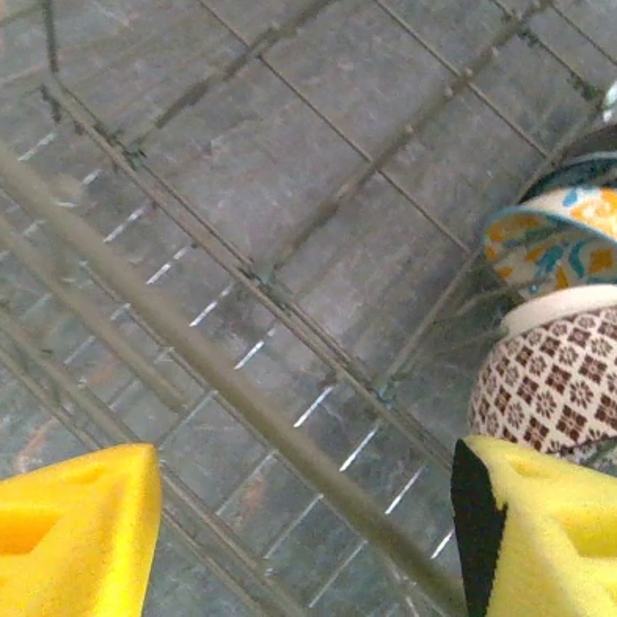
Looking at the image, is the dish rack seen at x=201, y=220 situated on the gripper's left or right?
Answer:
Should be left.
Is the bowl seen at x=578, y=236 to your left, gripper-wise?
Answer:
Nope.
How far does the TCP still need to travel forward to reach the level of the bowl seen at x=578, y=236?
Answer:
Estimated 220 mm.
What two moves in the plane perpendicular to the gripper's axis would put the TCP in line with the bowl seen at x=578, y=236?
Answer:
To line the gripper up with the bowl seen at x=578, y=236 in its own frame, it should move 141 mm to the right and 64 mm down.
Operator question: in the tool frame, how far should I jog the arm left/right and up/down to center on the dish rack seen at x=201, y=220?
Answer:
Go 62 mm to the left and 77 mm down.
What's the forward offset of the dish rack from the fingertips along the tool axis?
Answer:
About 266 mm, forward only.
